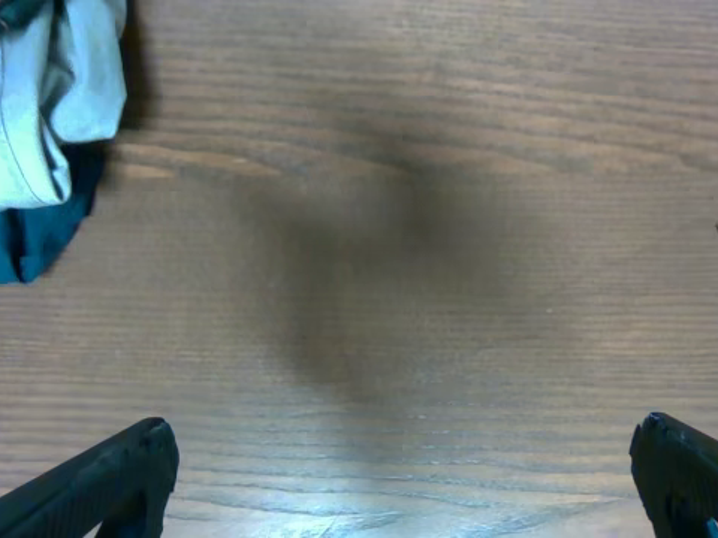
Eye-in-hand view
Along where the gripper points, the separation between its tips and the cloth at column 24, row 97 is 15.6 centimetres.
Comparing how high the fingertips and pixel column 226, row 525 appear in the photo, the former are higher.
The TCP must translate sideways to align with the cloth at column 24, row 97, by 17.0 centimetres left.
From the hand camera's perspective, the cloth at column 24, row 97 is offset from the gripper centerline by 4.7 centimetres up.
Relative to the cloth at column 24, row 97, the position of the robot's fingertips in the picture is lower.
